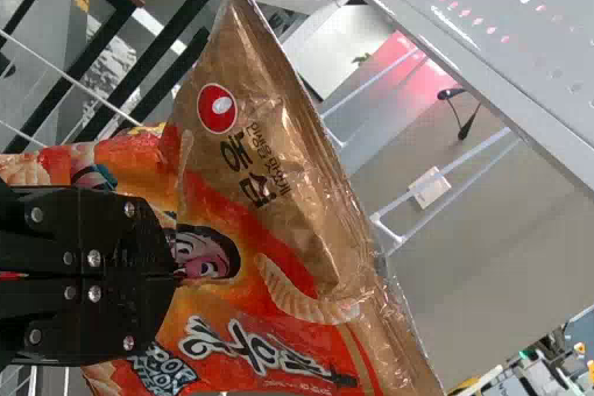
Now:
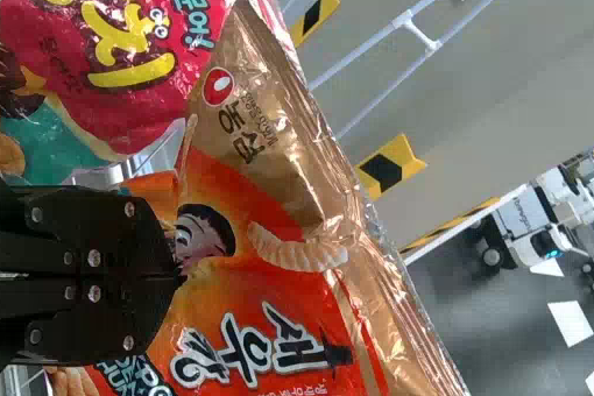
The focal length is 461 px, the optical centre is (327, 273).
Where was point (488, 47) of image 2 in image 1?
[447, 242]
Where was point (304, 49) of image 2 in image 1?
hidden
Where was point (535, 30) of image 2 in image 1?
[483, 230]
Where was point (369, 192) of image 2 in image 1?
hidden
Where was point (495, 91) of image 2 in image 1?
[457, 276]
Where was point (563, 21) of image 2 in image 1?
[504, 223]
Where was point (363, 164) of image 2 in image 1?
hidden
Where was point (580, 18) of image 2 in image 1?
[517, 221]
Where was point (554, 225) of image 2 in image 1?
out of view
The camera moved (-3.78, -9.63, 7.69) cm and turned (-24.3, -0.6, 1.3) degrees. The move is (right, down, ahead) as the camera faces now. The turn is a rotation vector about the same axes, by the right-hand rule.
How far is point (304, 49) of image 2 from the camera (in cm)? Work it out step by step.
Same point in image 1: hidden, so can't triangulate
Estimated depth ≈ 158.2 cm
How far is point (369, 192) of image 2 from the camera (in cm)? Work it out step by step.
Same point in image 1: hidden, so can't triangulate
Estimated depth ≈ 143.6 cm
